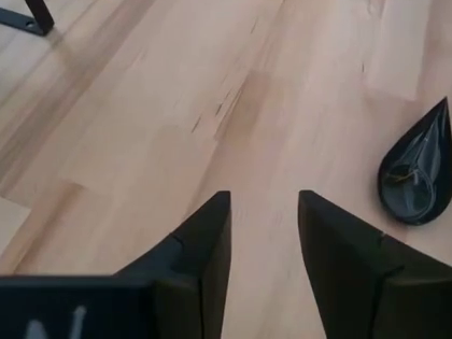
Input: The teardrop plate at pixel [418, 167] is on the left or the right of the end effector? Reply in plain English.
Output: To bring the tool in line with the teardrop plate, nudge it right.
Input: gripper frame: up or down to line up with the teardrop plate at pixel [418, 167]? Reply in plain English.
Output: In the gripper frame, pointing straight at the teardrop plate at pixel [418, 167] requires the gripper to move down.
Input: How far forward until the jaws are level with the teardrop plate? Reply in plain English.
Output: Depth-wise, along the approach, the teardrop plate lies in front of the fingers by 11.9 cm.
